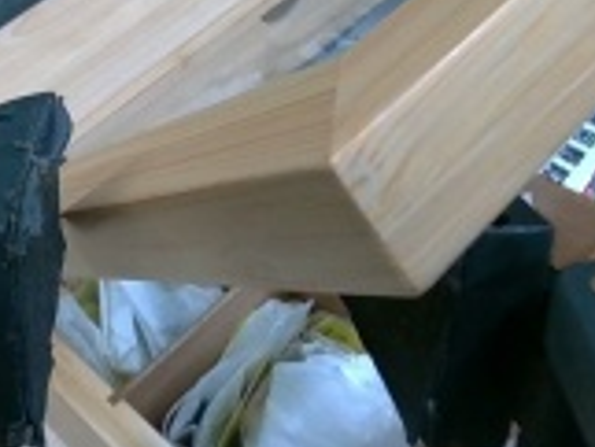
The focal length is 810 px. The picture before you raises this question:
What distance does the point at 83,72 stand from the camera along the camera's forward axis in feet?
1.384

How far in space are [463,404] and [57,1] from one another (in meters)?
0.436

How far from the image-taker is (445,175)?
7.5 centimetres

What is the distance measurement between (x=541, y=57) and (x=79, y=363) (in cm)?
17.6

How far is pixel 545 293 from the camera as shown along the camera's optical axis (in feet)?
0.288

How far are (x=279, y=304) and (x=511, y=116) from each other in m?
0.169

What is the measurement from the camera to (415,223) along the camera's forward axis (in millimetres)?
74

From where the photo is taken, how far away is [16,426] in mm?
83

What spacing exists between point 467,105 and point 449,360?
1.12 inches

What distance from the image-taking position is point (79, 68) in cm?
42.5

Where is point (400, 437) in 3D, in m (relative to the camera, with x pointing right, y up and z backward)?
(0.026, -0.056, -0.222)

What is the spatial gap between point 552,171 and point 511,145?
0.203 meters

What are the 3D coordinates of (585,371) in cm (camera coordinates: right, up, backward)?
(2.4, -1.3, -7.5)

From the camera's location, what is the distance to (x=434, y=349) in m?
0.091

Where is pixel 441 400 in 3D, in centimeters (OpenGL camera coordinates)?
(1.5, -1.9, -9.2)

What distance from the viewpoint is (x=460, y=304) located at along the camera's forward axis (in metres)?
0.086

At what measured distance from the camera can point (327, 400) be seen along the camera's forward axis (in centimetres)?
22.1
